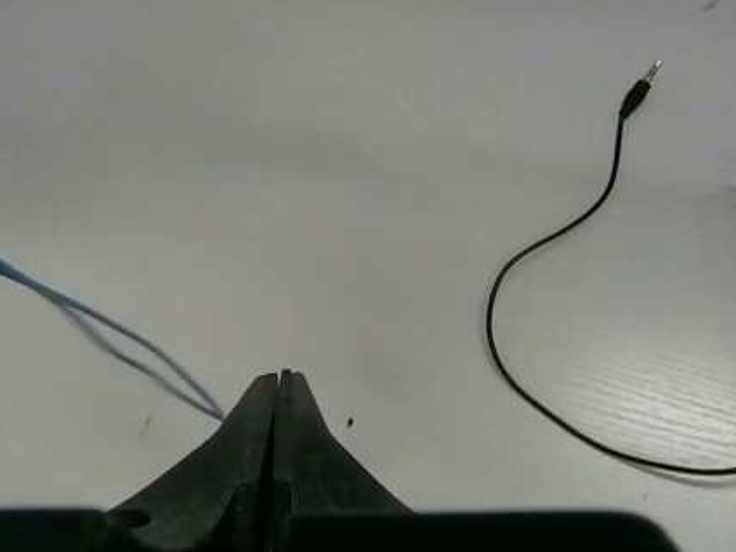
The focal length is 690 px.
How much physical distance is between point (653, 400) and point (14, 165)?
1.434 ft

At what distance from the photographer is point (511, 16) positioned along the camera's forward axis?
0.42 metres

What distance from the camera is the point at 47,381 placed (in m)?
0.40

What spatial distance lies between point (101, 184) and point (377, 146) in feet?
0.62

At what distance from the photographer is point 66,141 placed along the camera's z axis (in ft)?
1.55

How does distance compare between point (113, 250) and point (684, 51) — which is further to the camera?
point (113, 250)

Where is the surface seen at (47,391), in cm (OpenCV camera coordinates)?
(-19.2, 6.9, 39.2)

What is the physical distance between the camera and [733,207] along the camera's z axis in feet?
1.11

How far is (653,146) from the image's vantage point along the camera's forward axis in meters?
0.36

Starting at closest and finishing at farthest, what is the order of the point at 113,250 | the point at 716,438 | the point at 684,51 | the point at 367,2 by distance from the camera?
the point at 716,438 → the point at 684,51 → the point at 113,250 → the point at 367,2

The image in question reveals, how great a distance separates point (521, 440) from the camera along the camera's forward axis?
31.8 centimetres

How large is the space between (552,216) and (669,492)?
0.14 m

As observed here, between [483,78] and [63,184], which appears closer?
[483,78]

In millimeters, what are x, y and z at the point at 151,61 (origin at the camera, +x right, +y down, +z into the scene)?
(-155, -154, 485)

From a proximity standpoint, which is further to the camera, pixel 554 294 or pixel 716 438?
pixel 554 294

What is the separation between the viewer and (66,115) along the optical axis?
0.48 m

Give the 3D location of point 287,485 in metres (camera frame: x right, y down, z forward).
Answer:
(-0.010, 0.026, 0.085)

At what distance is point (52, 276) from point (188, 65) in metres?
0.17

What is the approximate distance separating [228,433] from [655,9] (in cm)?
38.3

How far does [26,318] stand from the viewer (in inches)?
16.46

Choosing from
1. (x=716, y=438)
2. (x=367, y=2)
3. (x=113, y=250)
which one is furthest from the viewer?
(x=367, y=2)

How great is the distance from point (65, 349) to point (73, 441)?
0.06 meters

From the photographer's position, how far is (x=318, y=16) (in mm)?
461
